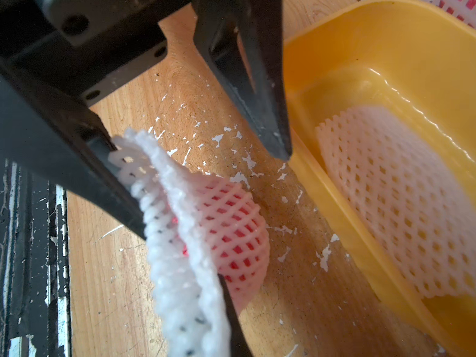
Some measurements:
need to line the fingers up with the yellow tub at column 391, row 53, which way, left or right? Right
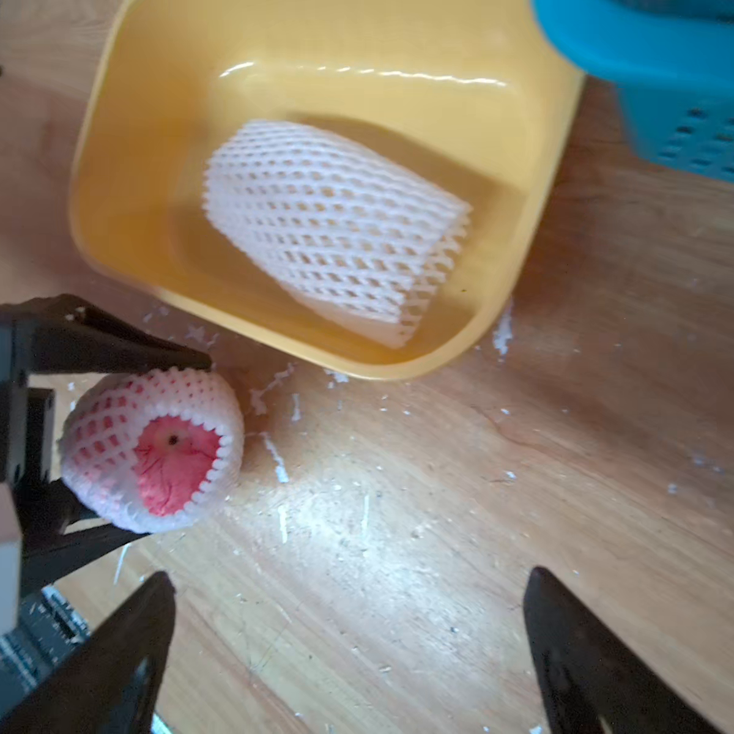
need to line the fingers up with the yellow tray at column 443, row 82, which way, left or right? Right
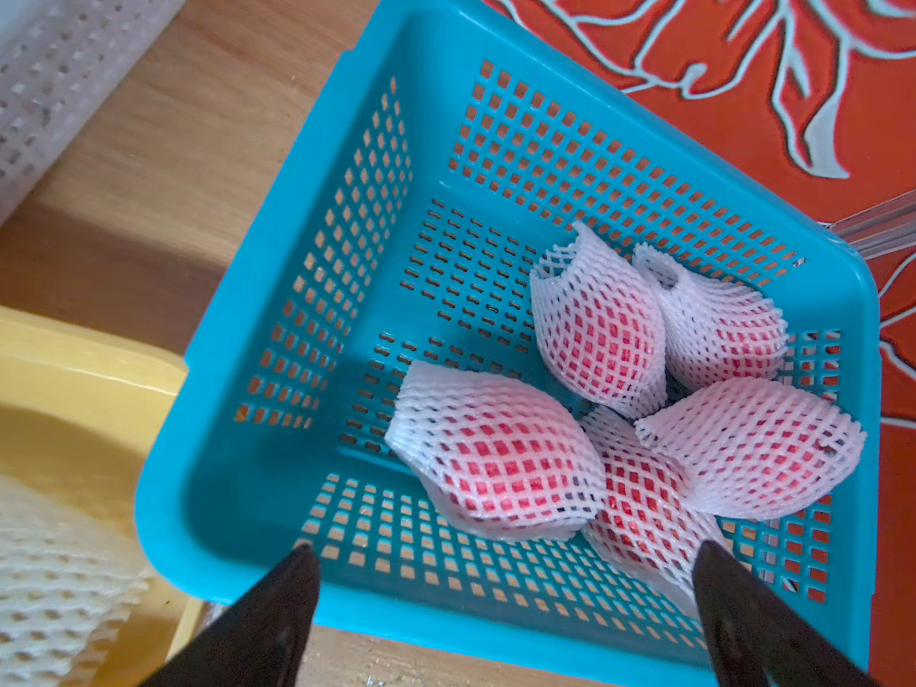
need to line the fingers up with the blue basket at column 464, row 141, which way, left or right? Left
